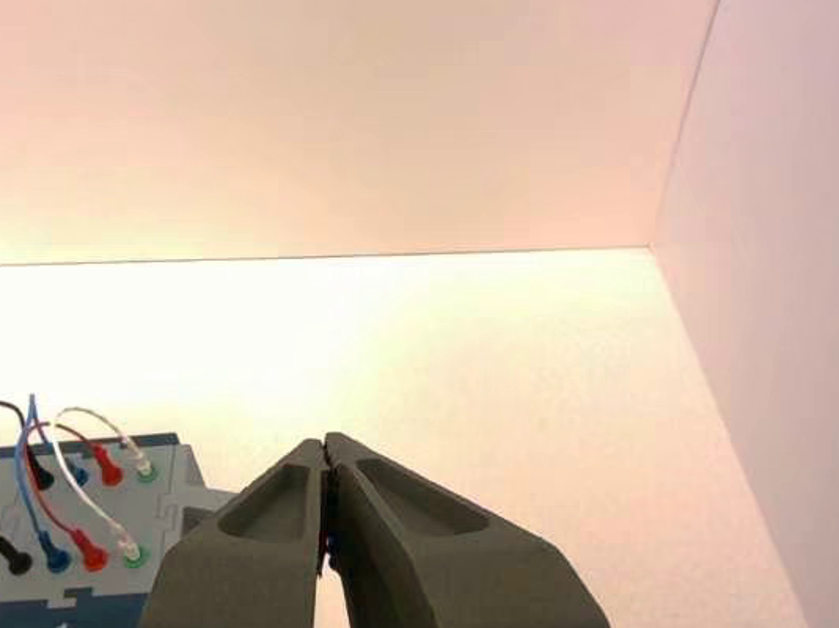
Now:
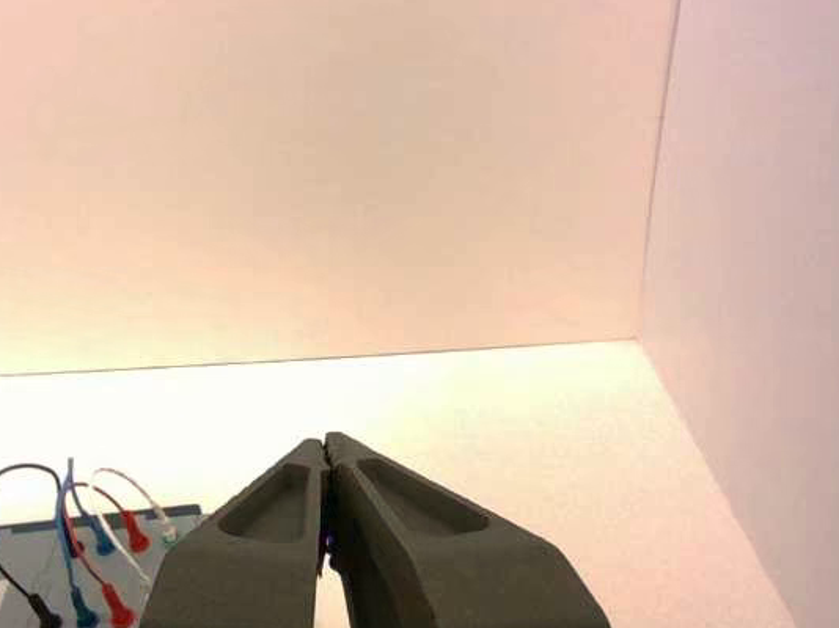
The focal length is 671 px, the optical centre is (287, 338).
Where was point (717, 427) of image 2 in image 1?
[729, 358]
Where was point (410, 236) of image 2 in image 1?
[414, 128]
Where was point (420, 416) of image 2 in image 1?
[413, 328]
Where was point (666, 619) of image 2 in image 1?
[655, 558]
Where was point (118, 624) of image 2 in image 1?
[90, 565]
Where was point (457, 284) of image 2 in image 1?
[462, 184]
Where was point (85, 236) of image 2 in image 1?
[48, 117]
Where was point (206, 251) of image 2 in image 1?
[185, 139]
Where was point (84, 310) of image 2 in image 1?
[51, 200]
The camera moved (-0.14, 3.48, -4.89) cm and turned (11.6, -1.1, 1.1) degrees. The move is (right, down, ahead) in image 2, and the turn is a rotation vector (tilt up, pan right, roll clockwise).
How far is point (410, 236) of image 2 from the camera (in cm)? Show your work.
Same point in image 1: (414, 128)
Lens distortion: small
Corrected for the turn = (414, 128) rotated by (-11.6, 1.1, -1.1) degrees = (419, 267)
Shift in y = 267 - 236 = 31 px
Pixels from centre = 267 - 338 = -71 px
Depth = (focal length · move down - pixels from centre · move ahead) / shift = (671 · 3.48 - (-71) · (-4.89)) / 31 = (2335.08 - 347.19) / 31 = 1987.89 / 31 = 64.1 cm
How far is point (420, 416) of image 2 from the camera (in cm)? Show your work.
Same point in image 1: (413, 328)
Lens distortion: small
Corrected for the turn = (413, 328) rotated by (-11.6, 1.1, -1.1) degrees = (430, 463)
Shift in y = 463 - 416 = 47 px
Pixels from centre = 463 - 338 = 125 px
Depth = (focal length · move down - pixels from centre · move ahead) / shift = (671 · 3.48 - 125 · (-4.89)) / 47 = (2335.08 - (-611.25)) / 47 = 2946.33 / 47 = 62.7 cm
